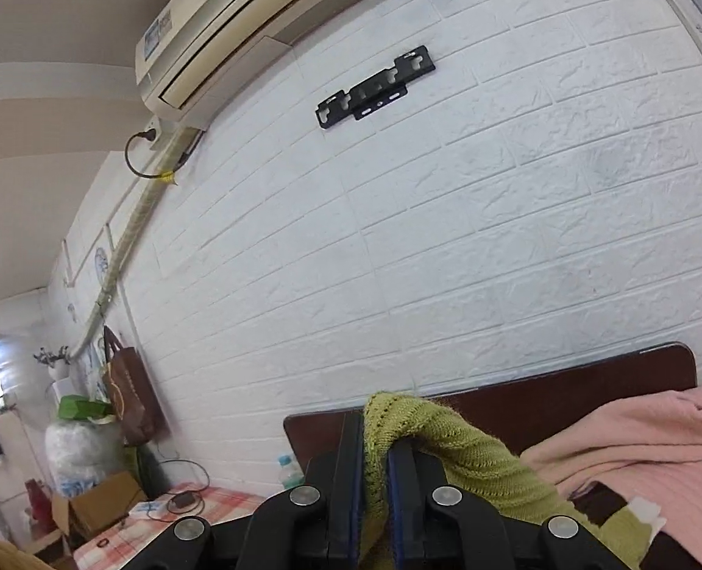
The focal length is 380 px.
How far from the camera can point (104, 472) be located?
1171mm

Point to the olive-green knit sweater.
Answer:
[465, 449]

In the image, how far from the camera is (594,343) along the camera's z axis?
1.528 ft

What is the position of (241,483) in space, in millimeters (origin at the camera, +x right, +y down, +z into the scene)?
(-350, 608, 1020)

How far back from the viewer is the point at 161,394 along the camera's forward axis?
1188 millimetres

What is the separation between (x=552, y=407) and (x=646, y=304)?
0.211 metres

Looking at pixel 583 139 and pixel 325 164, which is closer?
pixel 583 139

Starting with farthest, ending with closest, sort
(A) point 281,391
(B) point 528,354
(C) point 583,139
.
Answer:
(A) point 281,391
(B) point 528,354
(C) point 583,139

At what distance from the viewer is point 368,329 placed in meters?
0.678

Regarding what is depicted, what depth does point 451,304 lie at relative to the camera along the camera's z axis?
58.5 centimetres

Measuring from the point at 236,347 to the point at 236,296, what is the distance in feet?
0.429

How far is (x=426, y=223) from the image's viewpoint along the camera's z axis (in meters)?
0.587

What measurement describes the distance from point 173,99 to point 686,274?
1008mm

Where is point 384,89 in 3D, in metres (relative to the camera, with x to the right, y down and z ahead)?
(0.051, -0.322, 0.556)

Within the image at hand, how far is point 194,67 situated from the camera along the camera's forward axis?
62.8 cm

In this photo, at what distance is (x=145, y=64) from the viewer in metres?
0.696

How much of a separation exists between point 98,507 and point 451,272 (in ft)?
4.719

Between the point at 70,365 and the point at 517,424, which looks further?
the point at 70,365
